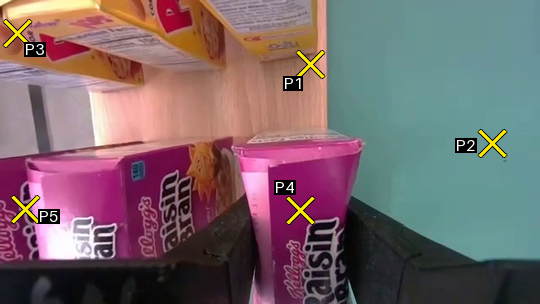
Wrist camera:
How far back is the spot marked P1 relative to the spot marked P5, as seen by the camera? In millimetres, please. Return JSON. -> {"estimate_mm": 60}
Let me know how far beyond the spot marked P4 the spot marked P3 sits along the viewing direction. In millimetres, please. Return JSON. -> {"estimate_mm": 47}
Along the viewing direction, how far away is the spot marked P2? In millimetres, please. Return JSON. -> {"estimate_mm": 217}
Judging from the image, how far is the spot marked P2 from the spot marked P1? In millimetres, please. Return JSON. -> {"estimate_mm": 161}
